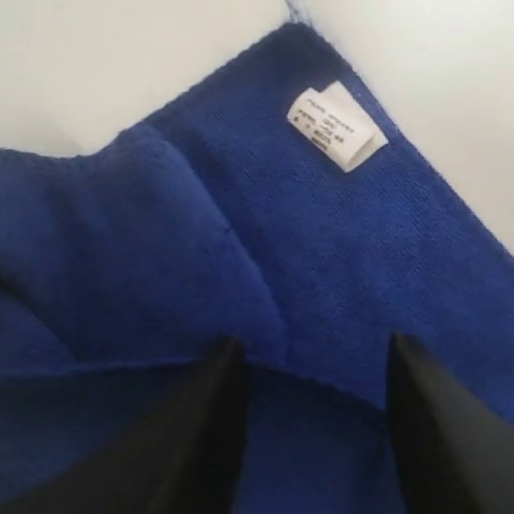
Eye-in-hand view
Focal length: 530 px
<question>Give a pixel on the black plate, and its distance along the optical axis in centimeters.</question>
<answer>The camera can't see the black plate from here.</answer>
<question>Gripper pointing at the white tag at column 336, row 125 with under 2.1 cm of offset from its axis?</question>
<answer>No.</answer>
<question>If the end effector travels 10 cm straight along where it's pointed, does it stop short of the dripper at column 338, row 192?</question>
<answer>I can't find the dripper in this picture.</answer>
